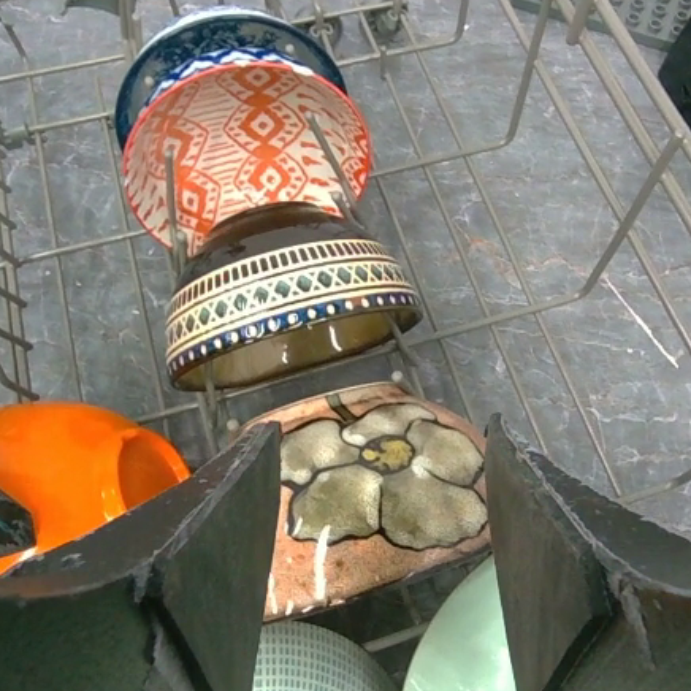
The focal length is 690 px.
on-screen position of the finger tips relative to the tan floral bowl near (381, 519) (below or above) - above
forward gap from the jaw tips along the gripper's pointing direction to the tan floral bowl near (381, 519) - 0.011 m
